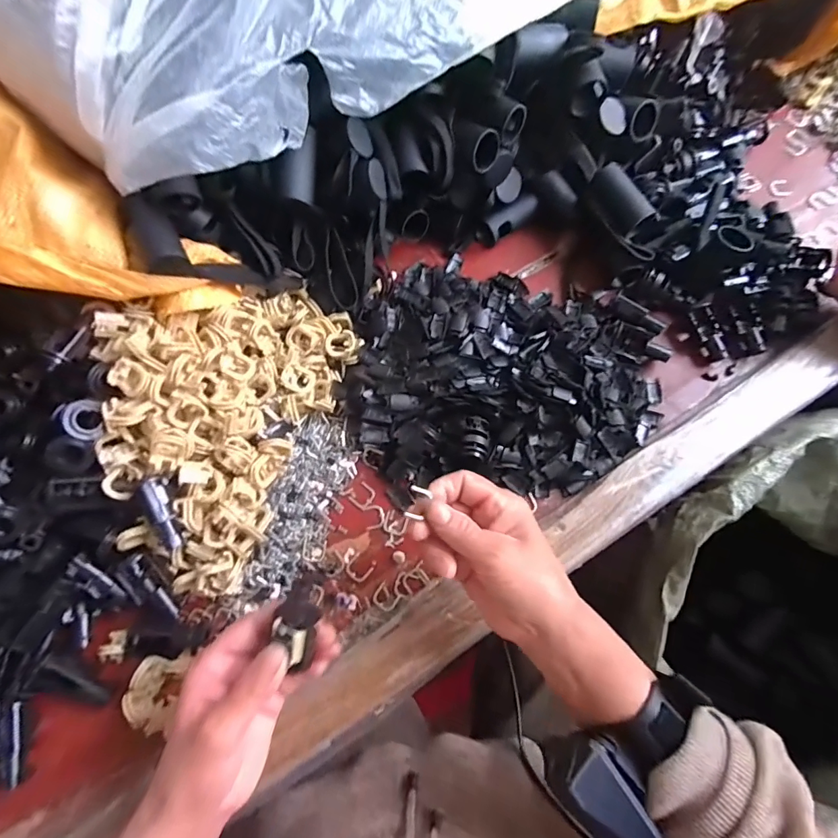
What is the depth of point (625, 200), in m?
0.391
